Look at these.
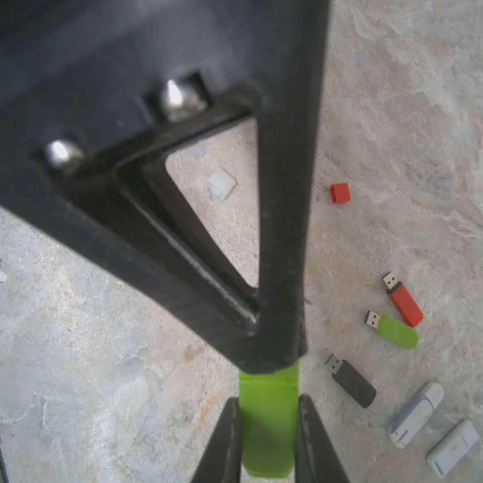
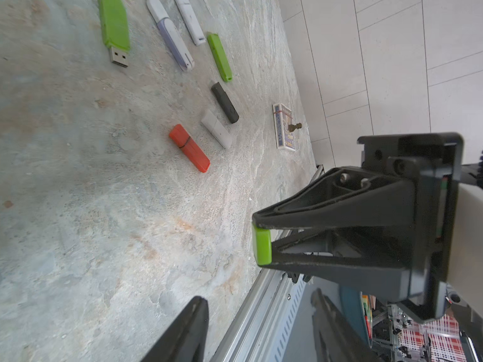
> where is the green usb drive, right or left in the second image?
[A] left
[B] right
A
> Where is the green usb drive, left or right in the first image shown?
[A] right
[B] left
A
